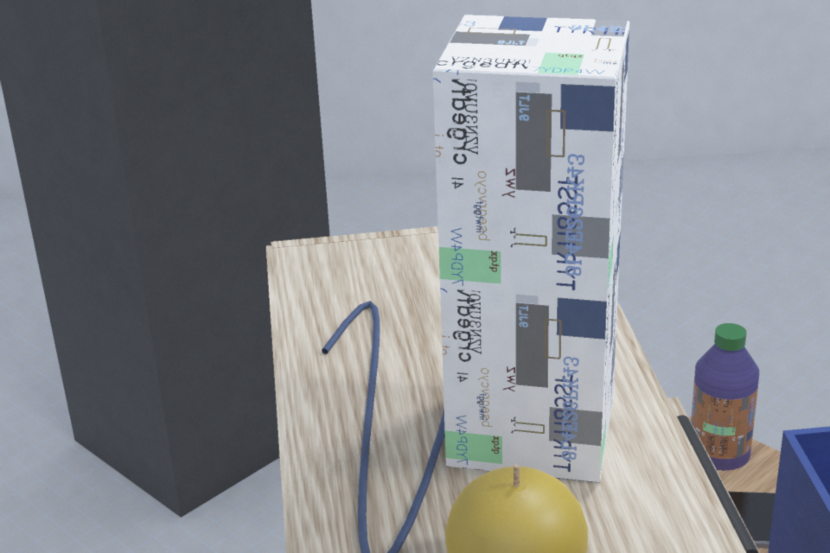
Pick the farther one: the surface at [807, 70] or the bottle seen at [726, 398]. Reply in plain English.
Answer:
I think the surface at [807, 70].
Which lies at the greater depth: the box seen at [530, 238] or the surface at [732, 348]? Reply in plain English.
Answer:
The surface at [732, 348] lies farther out.
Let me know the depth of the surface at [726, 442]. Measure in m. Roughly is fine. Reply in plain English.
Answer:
It's 1.3 m away.
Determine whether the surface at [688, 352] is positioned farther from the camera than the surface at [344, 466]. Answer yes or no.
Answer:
Yes
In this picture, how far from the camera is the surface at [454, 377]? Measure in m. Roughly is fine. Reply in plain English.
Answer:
Around 0.6 m.
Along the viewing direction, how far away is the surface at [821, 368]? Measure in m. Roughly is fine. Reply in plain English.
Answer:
3.1 m, roughly.
